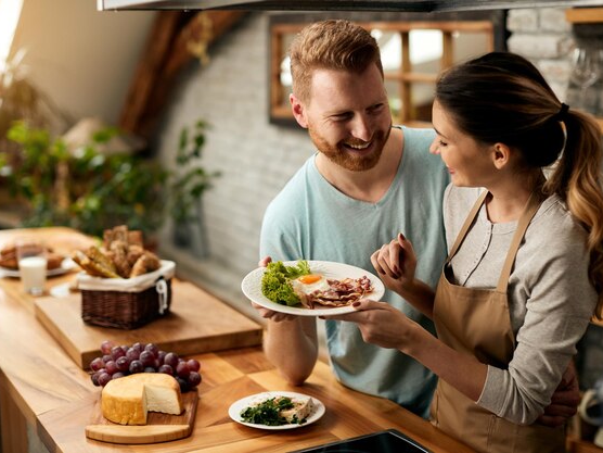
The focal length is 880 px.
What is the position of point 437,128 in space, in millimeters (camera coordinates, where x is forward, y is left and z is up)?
(1844, -285, 205)

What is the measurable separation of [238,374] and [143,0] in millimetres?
977

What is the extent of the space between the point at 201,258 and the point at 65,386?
16.3 feet

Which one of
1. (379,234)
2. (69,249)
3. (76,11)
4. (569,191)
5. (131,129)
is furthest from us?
(131,129)

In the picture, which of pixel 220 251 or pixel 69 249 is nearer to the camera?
pixel 69 249

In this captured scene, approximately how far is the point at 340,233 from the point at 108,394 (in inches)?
26.9

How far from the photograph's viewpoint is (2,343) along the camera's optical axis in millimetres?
2496

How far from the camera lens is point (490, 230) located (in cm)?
189

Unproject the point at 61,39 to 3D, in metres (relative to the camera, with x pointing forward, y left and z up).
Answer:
(6.36, 1.73, 1.34)

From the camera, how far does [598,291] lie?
1.71 metres

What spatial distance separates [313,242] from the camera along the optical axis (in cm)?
222

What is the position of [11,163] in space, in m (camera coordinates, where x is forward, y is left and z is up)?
(6.39, 2.10, 0.45)

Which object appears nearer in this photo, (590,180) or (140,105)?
(590,180)

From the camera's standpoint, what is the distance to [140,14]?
6.39 m

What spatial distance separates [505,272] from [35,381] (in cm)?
119

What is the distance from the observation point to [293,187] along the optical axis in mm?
2262

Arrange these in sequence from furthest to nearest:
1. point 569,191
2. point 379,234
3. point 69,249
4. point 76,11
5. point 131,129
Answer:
point 131,129
point 76,11
point 69,249
point 379,234
point 569,191

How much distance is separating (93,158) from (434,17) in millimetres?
2723

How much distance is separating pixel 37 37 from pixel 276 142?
1.89 metres

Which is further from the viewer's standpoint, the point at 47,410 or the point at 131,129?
the point at 131,129

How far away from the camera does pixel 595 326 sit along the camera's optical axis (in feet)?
11.7

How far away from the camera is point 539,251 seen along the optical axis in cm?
171

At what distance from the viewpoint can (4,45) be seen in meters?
6.31
